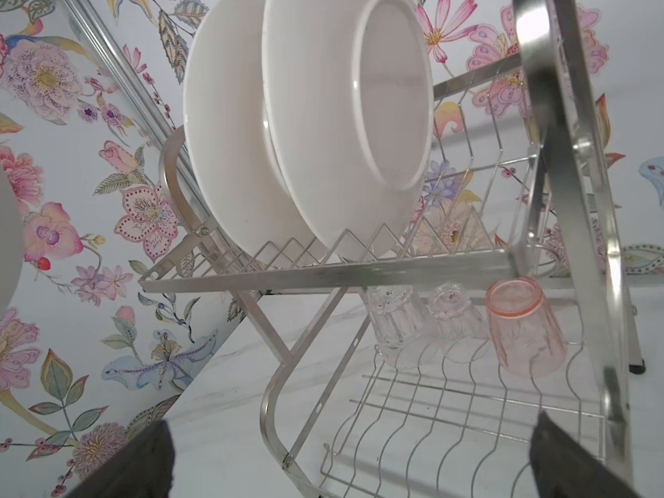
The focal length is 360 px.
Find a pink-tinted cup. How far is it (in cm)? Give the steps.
Pixel: (526, 326)
Endpoints: (492, 338), (555, 318)
Size in pixels = √((555 - 492)² + (338 - 318)²) = 66 px
Real size ≈ 6.6 cm
Distance = focal length × real size / size in pixels = 360 × 6.6 / 66 = 36.0 cm
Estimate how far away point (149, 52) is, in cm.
73.0
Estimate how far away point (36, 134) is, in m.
0.659
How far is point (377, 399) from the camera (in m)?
0.517
